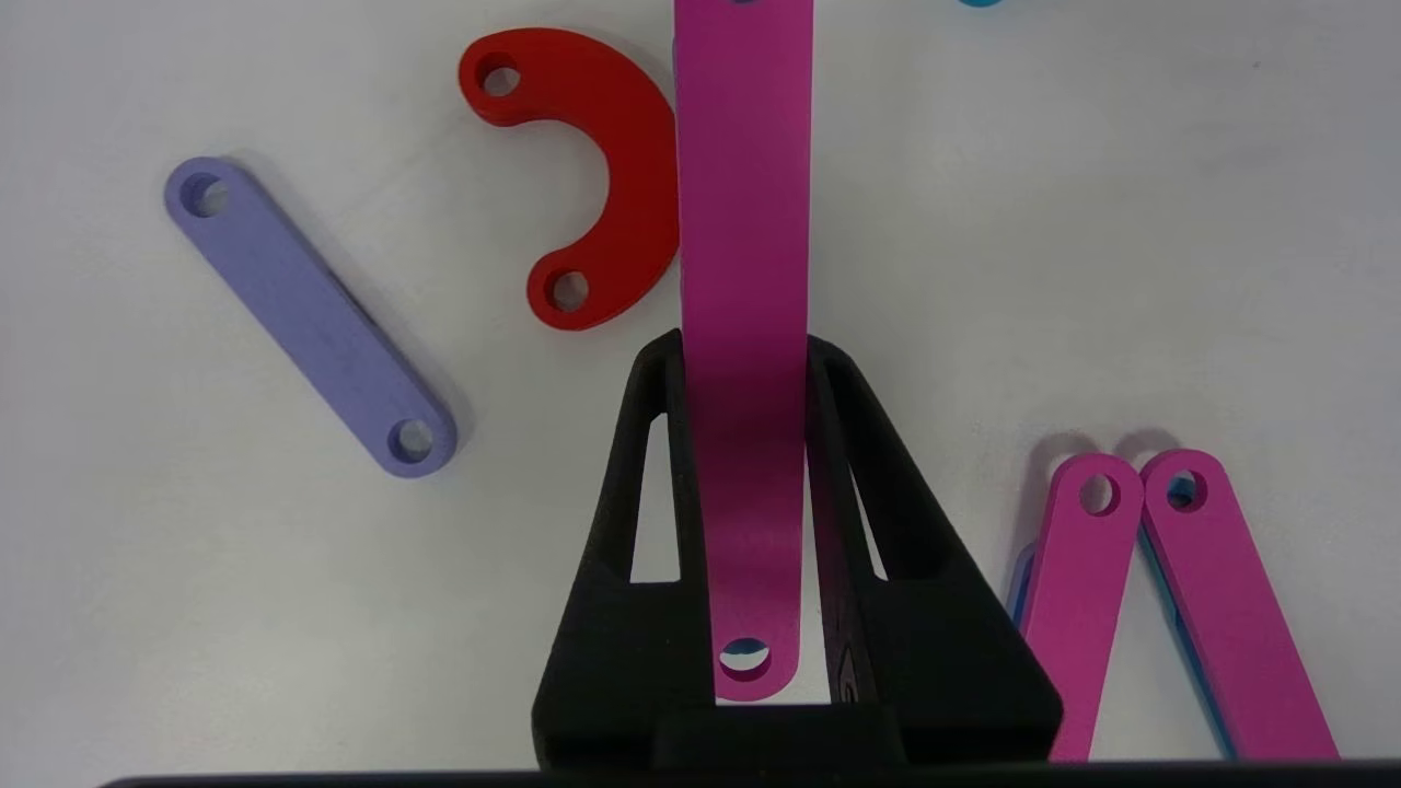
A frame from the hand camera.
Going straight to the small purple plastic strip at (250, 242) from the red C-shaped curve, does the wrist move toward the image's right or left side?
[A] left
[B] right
[A]
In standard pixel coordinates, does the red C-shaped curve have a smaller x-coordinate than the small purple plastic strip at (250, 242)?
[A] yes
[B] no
[B]
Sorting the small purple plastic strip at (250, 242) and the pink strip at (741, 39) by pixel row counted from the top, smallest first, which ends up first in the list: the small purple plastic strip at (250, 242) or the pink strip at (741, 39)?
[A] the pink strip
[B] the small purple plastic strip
[A]
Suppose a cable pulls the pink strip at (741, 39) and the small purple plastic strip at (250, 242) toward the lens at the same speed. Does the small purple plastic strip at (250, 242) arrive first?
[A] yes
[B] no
[B]
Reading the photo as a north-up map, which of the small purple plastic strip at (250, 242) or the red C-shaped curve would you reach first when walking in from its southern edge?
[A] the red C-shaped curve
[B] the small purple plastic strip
[B]
